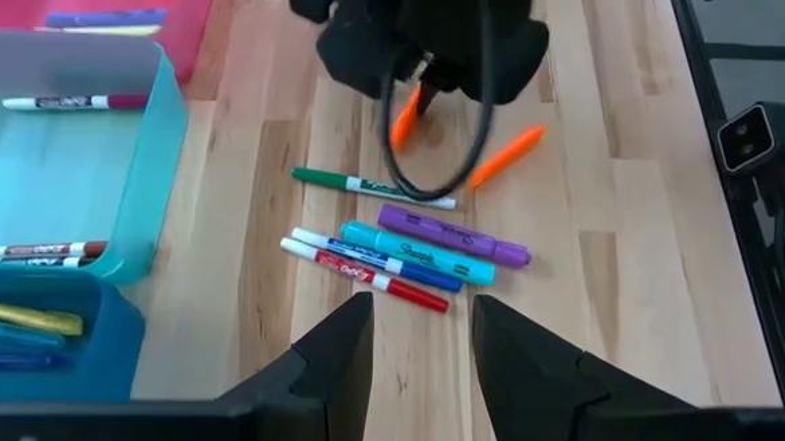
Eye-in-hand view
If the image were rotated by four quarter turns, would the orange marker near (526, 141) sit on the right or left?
right

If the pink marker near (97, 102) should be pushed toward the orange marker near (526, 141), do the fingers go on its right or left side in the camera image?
left

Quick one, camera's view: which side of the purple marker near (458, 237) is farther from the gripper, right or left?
right

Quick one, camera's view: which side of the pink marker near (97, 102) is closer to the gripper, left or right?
right

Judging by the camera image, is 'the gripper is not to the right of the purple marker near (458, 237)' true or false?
true

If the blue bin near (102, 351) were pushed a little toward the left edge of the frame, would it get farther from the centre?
yes

